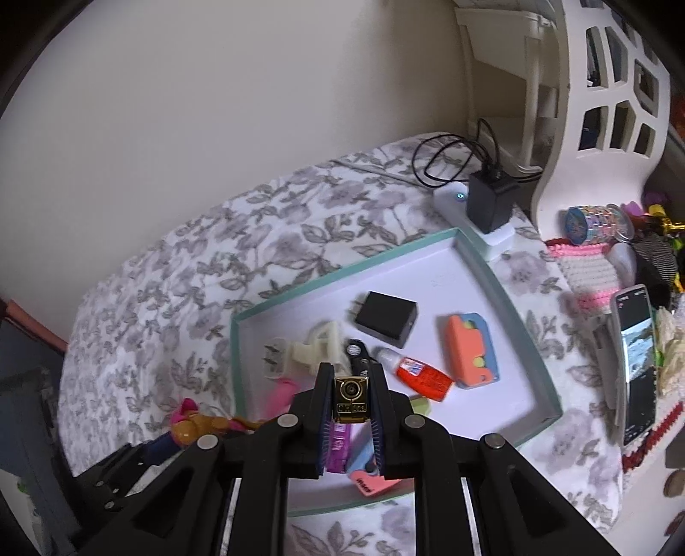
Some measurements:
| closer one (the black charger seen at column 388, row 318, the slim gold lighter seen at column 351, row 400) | The slim gold lighter |
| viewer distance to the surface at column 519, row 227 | 0.285 metres |
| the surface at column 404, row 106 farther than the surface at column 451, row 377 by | 0.184 metres |
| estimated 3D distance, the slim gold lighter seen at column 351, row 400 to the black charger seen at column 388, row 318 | 0.146 metres |
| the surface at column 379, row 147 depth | 0.442 metres |
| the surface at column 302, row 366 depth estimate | 0.247 metres |
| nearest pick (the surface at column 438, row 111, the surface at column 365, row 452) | The surface at column 365, row 452 |
